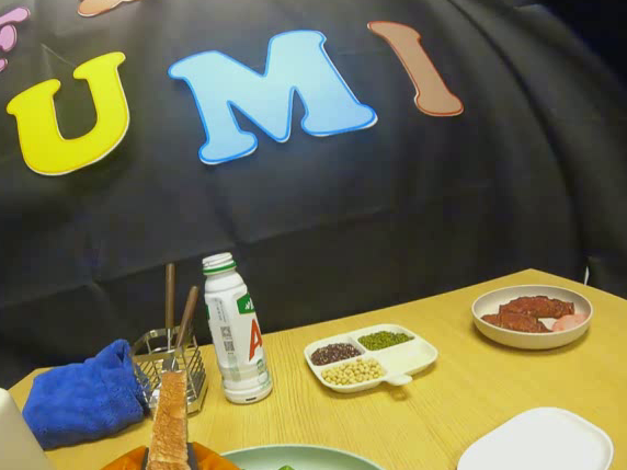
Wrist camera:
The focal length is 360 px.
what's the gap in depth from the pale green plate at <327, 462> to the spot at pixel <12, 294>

31.9 cm

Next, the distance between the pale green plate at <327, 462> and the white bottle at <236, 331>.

19.8 cm

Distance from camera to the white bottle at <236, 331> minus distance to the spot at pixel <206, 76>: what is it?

-24.8 cm

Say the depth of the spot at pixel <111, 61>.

60.2 cm

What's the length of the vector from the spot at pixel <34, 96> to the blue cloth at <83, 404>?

74.1 cm

